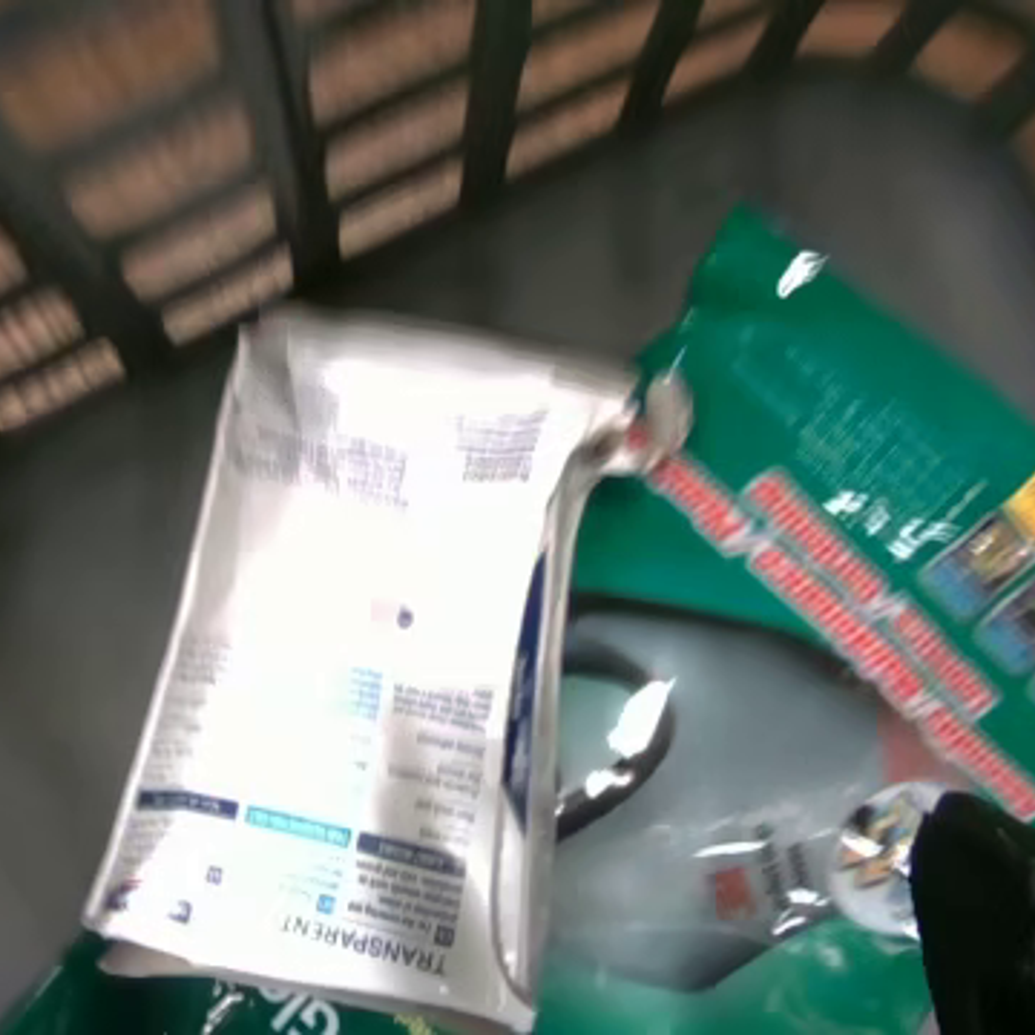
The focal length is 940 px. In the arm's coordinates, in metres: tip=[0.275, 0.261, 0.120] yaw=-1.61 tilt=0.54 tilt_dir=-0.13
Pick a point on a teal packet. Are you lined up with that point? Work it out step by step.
Teal packet: at (872, 521)
Where the gripper would land: (415, 742)
Offset right in the image ≈ 0.089 m
Offset up in the image ≈ 0.042 m
Image right, in the arm's axes = (cos(yaw), sin(yaw)) = (cos(-1.61), sin(-1.61)) = (-0.039, -0.999)
Image up, in the arm's axes = (-sin(yaw), cos(yaw)) = (0.999, -0.039)
Move = offset right · image right + offset up · image up = 0.089 · (-0.039, -0.999) + 0.042 · (0.999, -0.039) = (0.038, -0.091) m
New position = tip + move = (0.275, 0.261) + (0.038, -0.091) = (0.313, 0.170) m
Distance to move = √(0.038² + (-0.091)²) = 0.099 m
Lined up (within 0.02 m)? 0.099 ≥ 0.02, so no
